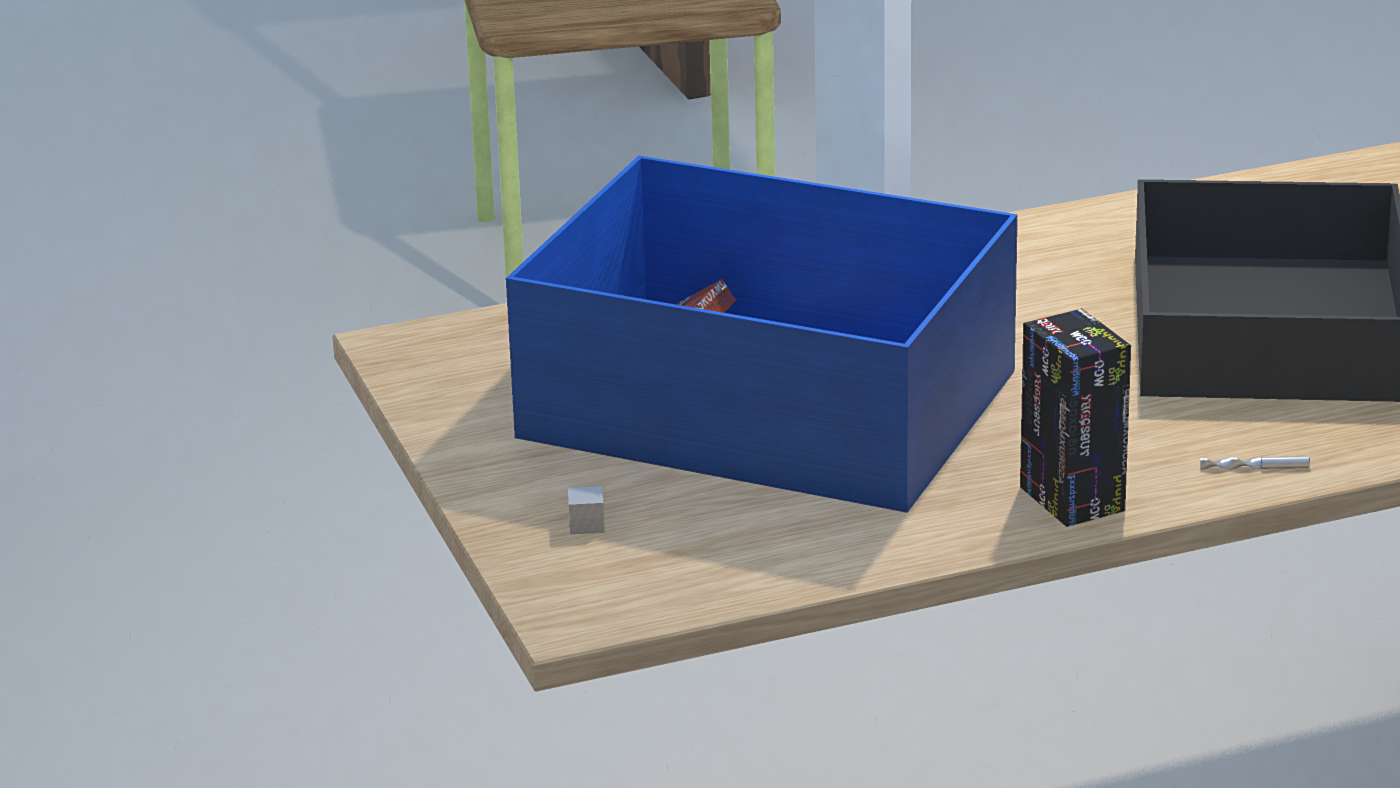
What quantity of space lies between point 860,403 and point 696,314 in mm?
172

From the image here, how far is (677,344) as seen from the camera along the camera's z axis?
10.611 feet

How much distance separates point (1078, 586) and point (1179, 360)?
117.8cm

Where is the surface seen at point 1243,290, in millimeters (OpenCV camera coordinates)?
(556, -106, 3594)

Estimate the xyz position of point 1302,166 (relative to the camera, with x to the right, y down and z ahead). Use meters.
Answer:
(0.663, -0.250, 3.869)

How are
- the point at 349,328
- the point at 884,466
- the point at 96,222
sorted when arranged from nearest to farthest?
1. the point at 884,466
2. the point at 349,328
3. the point at 96,222

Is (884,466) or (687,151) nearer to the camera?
(884,466)

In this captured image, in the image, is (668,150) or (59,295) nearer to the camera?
(59,295)

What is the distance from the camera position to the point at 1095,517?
319.2 cm

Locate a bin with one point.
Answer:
[1268, 273]

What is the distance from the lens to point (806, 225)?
3.472 m

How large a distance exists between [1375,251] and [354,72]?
2820 mm

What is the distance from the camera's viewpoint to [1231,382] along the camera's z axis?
11.110 ft

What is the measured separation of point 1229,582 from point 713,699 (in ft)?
2.332

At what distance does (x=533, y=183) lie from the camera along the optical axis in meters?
5.679

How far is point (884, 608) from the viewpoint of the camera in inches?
122.22

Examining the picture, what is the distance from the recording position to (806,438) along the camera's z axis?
10.572ft

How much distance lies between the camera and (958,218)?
339.9cm
